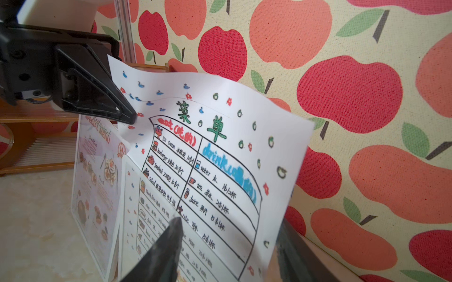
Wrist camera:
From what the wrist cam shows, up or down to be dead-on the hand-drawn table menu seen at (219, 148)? up
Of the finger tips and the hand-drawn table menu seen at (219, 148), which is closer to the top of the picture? the hand-drawn table menu seen at (219, 148)
